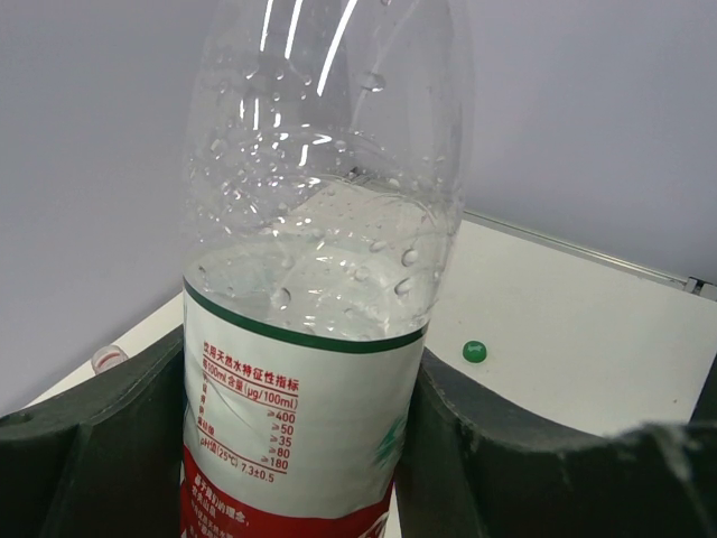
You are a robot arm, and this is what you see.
<question>Between the red-and-white label at (288,415) and the spot at pixel (546,192), which is further from where the shot was taken? Tell me briefly.</question>
<answer>I'd go with the spot at pixel (546,192).</answer>
<question>Between the spot at pixel (692,197) and the spot at pixel (381,469), which is further from where the shot was taken? Tell me briefly.</question>
<answer>The spot at pixel (692,197) is the more distant one.</answer>
<question>The spot at pixel (505,29) vs the spot at pixel (281,438): how much deeper into the scene is the first? Tell me briefly.</question>
<answer>About 26.2 inches further away.</answer>
<question>How far from the camera would you say the spot at pixel (574,24) is? Tell me briefly.</question>
<answer>Maybe 27.2 inches.</answer>
<question>Give the depth of the spot at pixel (134,204) relative to the camera. Tell me briefly.</question>
<answer>It's 27.1 inches away.</answer>
<question>Estimate the real-world distance between the red-and-white label at (288,415) and the spot at pixel (134,204). Tell me briefly.</question>
<answer>About 27.4 inches.</answer>
